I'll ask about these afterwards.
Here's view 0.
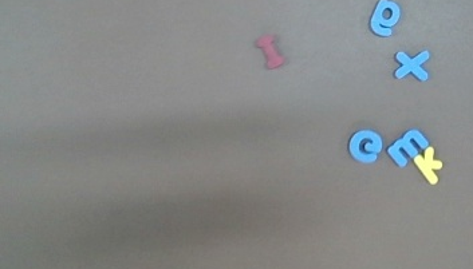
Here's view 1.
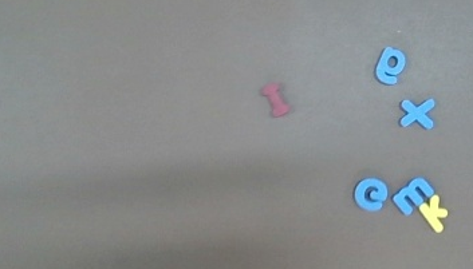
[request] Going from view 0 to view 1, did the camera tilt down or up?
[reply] Up.
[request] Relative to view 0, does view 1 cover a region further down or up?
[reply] Up.
